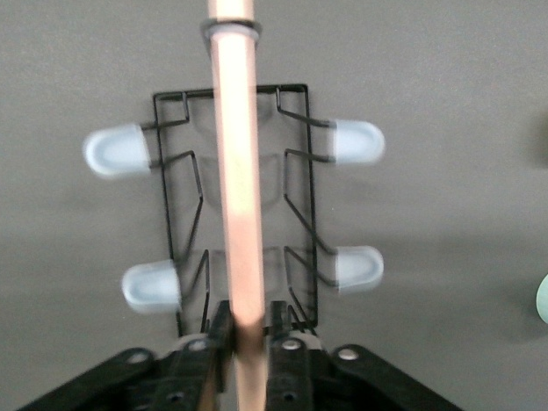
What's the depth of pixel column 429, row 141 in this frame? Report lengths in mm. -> 326
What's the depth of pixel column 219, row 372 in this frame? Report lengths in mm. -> 124
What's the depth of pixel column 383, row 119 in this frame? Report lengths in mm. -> 318
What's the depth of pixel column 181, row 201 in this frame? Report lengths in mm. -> 308
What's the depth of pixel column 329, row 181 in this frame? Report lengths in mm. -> 321
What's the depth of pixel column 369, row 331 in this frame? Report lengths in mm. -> 349
